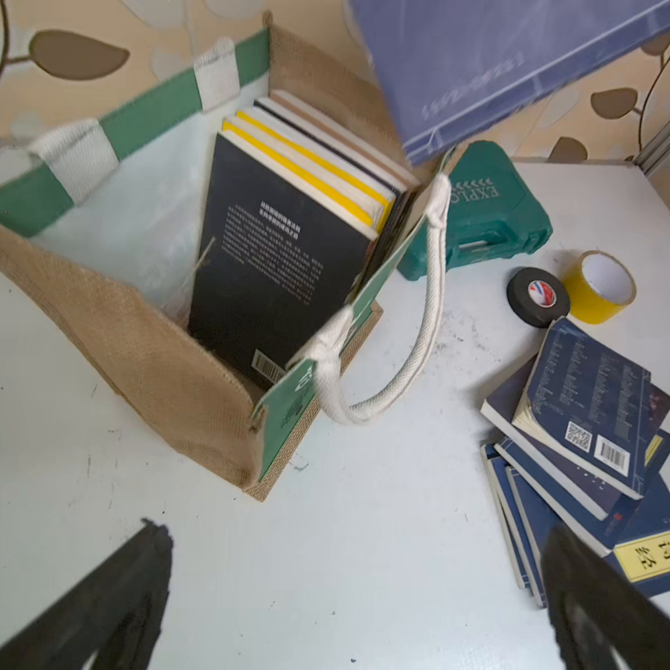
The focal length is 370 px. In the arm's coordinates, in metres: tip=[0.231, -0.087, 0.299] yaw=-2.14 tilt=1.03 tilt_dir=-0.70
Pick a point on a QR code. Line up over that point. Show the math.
QR code: pixel (579, 436)
Where the gripper would land: (287, 568)
Error right in the image ≈ 0.286 m
Error up in the image ≈ 0.110 m
Image right, in the arm's axes = (cos(yaw), sin(yaw)) = (cos(-2.14), sin(-2.14)) = (-0.539, -0.842)
Image up, in the arm's axes = (-sin(yaw), cos(yaw)) = (0.842, -0.539)
Move = error right × image right + error up × image up = 0.286 × (-0.539, -0.842) + 0.110 × (0.842, -0.539) = (-0.062, -0.300) m
Target = tip + move = (0.231, -0.087) + (-0.062, -0.300) = (0.169, -0.387) m
Distance to move = √((-0.062)² + (-0.300)²) = 0.306 m
Already lined up (within 0.02 m)? 0.306 ≥ 0.02, so no
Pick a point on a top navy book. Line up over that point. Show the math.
Top navy book: pixel (468, 59)
Where the gripper would land: (287, 568)
Error right in the image ≈ 0.048 m
Error up in the image ≈ 0.192 m
Image right, in the arm's axes = (cos(yaw), sin(yaw)) = (cos(-2.14), sin(-2.14)) = (-0.539, -0.842)
Image up, in the arm's axes = (-sin(yaw), cos(yaw)) = (0.842, -0.539)
Move = error right × image right + error up × image up = 0.048 × (-0.539, -0.842) + 0.192 × (0.842, -0.539) = (0.136, -0.144) m
Target = tip + move = (0.231, -0.087) + (0.136, -0.144) = (0.367, -0.231) m
Distance to move = √(0.136² + (-0.144)²) = 0.198 m
Already lined up (within 0.02 m)? 0.198 ≥ 0.02, so no
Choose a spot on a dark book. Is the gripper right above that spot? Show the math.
Dark book: pixel (286, 247)
Where the gripper would land: (287, 568)
Error right in the image ≈ -0.031 m
Error up in the image ≈ 0.208 m
Image right, in the arm's axes = (cos(yaw), sin(yaw)) = (cos(-2.14), sin(-2.14)) = (-0.539, -0.842)
Image up, in the arm's axes = (-sin(yaw), cos(yaw)) = (0.842, -0.539)
Move = error right × image right + error up × image up = -0.031 × (-0.539, -0.842) + 0.208 × (0.842, -0.539) = (0.192, -0.086) m
Target = tip + move = (0.231, -0.087) + (0.192, -0.086) = (0.423, -0.173) m
Distance to move = √(0.192² + (-0.086)²) = 0.210 m
Lined up (within 0.02 m)? 0.210 ≥ 0.02, so no
